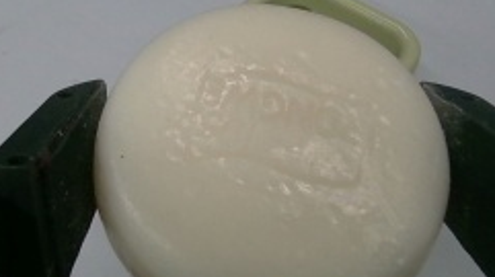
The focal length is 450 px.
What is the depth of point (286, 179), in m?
0.073
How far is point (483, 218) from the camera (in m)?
0.077
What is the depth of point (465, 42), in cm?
24.0
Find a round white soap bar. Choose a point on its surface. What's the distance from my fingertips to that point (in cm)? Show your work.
Where the fingertips would meet: pixel (258, 120), depth ~ 11.2 cm
Round white soap bar: pixel (274, 152), depth ~ 7.5 cm
Ahead = object depth - fingertip depth = 7.5 - 11.2 = -3.7 cm
Right of the fingertips ~ 0.0 cm
Down from the fingertips ~ 0.3 cm
Total distance = sqrt(ahead**2 + right**2 + down**2) = sqrt((-3.7)**2 + 0.0**2 + 0.3**2) = 3.7 cm
